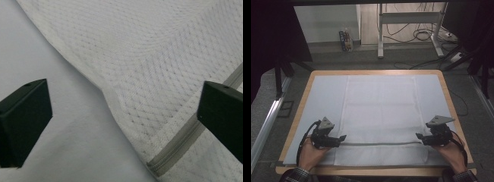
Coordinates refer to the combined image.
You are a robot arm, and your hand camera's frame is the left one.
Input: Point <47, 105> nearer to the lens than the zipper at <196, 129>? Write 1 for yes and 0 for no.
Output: 1
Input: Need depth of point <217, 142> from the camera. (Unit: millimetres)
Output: 133
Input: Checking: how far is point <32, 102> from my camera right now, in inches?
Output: 3.0
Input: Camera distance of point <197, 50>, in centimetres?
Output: 17.3
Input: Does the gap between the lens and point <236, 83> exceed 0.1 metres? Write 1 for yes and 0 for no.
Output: 1
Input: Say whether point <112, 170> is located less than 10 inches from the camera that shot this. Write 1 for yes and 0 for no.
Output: 1
